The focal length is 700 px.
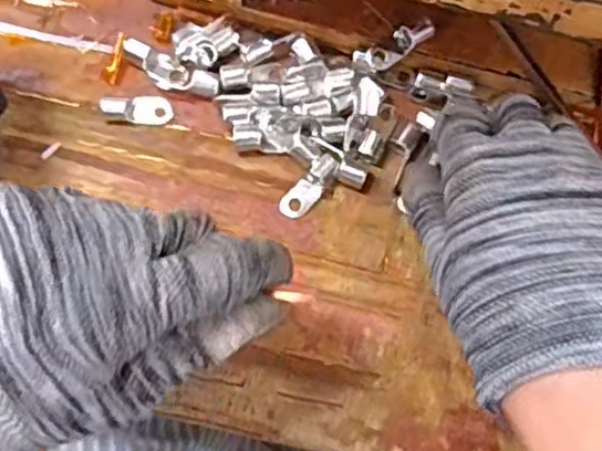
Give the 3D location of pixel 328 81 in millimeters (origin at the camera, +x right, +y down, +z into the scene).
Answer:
(13, -68, 326)

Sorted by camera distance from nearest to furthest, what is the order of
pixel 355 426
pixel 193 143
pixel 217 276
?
pixel 217 276
pixel 355 426
pixel 193 143

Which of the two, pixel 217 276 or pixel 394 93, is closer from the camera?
pixel 217 276

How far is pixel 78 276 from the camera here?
19.0 centimetres

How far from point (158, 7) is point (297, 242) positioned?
13.4 cm

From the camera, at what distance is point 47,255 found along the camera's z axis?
0.633 ft

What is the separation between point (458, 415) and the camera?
0.979 feet

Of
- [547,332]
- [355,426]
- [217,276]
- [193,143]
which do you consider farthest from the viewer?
[193,143]

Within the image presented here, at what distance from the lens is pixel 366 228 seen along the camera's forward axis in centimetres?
31.8

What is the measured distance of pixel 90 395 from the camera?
199mm

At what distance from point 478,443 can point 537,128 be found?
134mm

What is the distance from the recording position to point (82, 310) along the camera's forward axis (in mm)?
184

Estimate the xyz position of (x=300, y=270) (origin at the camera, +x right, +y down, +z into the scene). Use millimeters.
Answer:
(0, 20, 311)

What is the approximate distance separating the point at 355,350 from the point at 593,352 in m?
0.107

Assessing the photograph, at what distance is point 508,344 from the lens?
23.5 cm

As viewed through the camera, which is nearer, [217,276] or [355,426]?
[217,276]

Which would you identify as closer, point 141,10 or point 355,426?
point 355,426

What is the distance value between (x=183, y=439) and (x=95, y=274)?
0.878 ft

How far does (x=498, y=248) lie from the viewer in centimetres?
23.9

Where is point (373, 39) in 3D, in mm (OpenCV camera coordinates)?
(34, -87, 325)

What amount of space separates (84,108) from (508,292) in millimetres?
212

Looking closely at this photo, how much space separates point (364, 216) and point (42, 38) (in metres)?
0.175

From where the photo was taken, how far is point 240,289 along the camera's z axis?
20.2 cm
